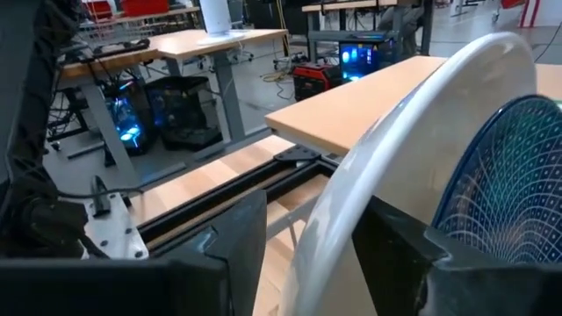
The fingertips would draw even with the blue plate at 500,176 after a forward move of 2.4 centimeters.
Viewed through the wrist-mounted camera, the blue plate at 500,176 is displaced vertically from the gripper's boresight by 0.1 centimeters up.
With the gripper as reference, the blue plate at 500,176 sits to the right.
